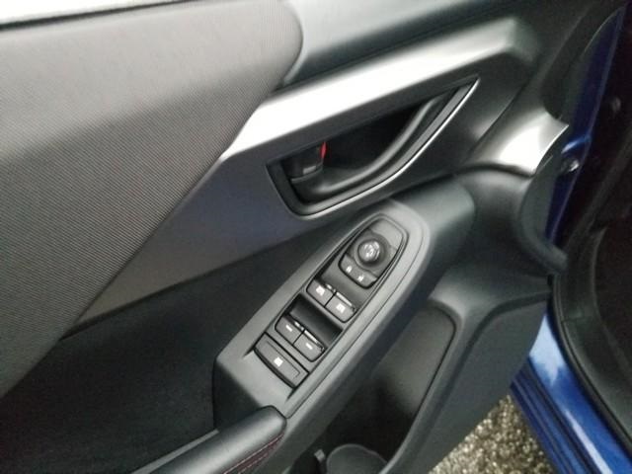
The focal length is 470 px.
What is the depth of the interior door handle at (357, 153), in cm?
43.0
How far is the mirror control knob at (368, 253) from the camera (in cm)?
44.3
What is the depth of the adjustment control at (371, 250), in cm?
44.3
